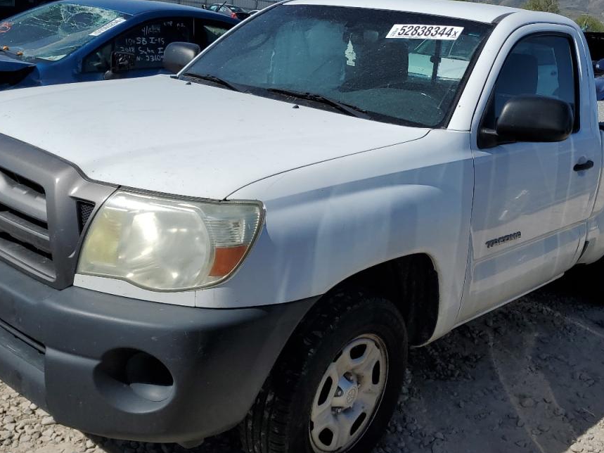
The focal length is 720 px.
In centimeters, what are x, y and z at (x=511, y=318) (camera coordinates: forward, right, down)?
(446, 131, 58)

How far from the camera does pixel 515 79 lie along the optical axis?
3289 millimetres

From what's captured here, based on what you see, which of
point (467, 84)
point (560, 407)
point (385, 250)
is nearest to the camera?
point (385, 250)

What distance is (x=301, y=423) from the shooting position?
7.84 ft

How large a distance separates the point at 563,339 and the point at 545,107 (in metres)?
1.97

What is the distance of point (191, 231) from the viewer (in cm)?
211

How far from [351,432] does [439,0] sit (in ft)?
7.19

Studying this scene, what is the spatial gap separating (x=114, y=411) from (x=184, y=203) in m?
0.65

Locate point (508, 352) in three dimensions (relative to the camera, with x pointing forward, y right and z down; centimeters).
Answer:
(402, 116, 71)

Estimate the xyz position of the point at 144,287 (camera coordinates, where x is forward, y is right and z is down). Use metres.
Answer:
(2.11, -0.46, 0.18)

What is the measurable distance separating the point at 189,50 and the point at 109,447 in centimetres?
215

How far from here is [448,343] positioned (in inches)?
157

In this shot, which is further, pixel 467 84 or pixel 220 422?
pixel 467 84

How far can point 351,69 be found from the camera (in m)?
3.24

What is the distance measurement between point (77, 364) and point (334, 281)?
0.82m

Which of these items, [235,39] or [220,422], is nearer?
[220,422]

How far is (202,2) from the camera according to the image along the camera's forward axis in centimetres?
4573

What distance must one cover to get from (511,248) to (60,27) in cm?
439

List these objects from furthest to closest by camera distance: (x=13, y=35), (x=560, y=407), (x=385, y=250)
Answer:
(x=13, y=35)
(x=560, y=407)
(x=385, y=250)

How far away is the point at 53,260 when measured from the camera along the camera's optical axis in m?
2.22

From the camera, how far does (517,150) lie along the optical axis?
3.08 m

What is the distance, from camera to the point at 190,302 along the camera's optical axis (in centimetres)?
208

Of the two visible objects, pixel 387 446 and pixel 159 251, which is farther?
pixel 387 446
